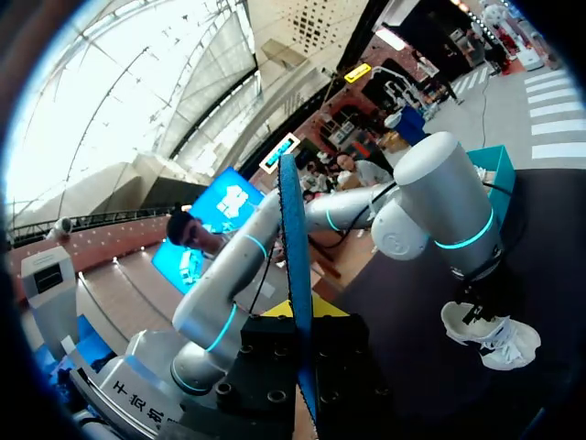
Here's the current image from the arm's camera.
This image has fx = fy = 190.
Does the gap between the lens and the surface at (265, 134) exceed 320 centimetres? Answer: Yes
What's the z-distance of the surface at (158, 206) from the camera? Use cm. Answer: 440.9 centimetres
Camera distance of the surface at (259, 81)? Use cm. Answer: 483.9 centimetres
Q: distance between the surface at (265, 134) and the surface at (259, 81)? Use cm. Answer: 215.0 centimetres
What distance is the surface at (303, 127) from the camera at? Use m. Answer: 6.489 metres
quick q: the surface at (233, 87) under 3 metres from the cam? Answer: No
